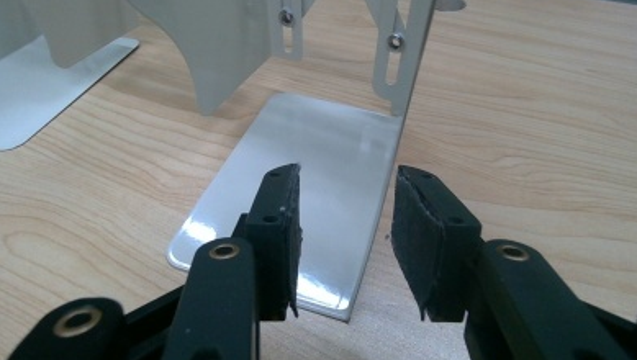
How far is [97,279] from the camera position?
0.15 meters

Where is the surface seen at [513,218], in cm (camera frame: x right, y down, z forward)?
(9.5, 1.9, 17.4)

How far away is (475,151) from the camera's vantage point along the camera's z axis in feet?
0.68

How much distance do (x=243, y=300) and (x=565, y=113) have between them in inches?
10.15

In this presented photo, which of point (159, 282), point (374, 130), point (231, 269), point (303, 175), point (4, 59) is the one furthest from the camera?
point (4, 59)

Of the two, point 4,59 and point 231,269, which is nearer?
point 231,269

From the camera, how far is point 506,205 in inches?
7.04

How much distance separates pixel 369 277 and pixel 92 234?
127mm

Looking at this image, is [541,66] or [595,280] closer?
[595,280]

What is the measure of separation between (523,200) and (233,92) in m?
0.19

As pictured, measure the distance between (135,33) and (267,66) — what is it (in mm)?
127

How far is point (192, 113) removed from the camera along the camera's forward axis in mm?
225

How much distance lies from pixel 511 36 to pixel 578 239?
0.22m

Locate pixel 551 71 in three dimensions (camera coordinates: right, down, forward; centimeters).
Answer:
(17.8, -8.4, 27.2)

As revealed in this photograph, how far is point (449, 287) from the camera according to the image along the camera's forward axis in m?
0.08

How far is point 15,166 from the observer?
191mm

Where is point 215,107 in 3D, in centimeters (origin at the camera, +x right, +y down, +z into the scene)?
(-6.5, -4.6, 22.5)

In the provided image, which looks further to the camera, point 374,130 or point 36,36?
point 36,36

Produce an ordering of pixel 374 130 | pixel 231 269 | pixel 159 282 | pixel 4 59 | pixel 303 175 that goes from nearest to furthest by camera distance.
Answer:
1. pixel 231 269
2. pixel 159 282
3. pixel 303 175
4. pixel 374 130
5. pixel 4 59

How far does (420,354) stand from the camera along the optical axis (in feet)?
0.42

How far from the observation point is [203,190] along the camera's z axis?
0.595ft

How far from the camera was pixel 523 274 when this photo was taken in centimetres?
6.3

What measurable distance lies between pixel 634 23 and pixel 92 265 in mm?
473
